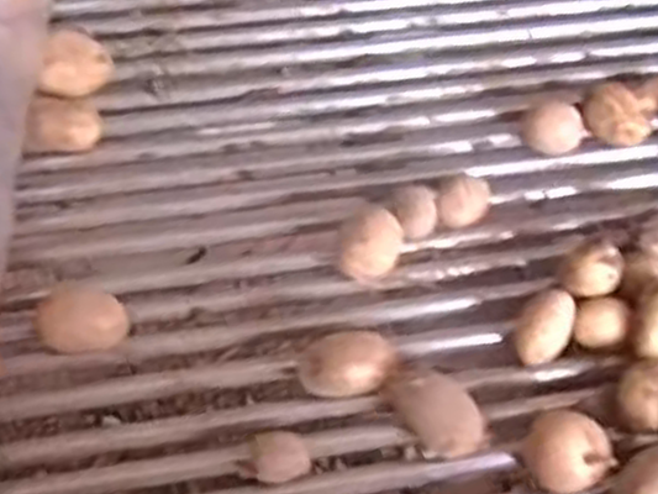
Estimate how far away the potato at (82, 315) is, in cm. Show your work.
Opposite edges: (35, 321), (130, 321)
Real span ~ 6.9 cm
Span in pixels = 130 - 35 = 95 px
Focal length ~ 970 px
Distance = focal length * real span / span in pixels = 970 * 6.9 / 95 = 70.5 cm
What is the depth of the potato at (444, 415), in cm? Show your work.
Opposite edges: (407, 373), (471, 454)
Real span ~ 7.4 cm
Span in pixels = sqrt((471 - 407)**2 + (454 - 373)**2) = 103 px
Distance = focal length * real span / span in pixels = 970 * 7.4 / 103 = 69.7 cm
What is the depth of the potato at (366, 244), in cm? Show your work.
Opposite edges: (371, 205), (371, 282)
Real span ~ 6.1 cm
Span in pixels = 282 - 205 = 77 px
Distance = focal length * real span / span in pixels = 970 * 6.1 / 77 = 76.8 cm
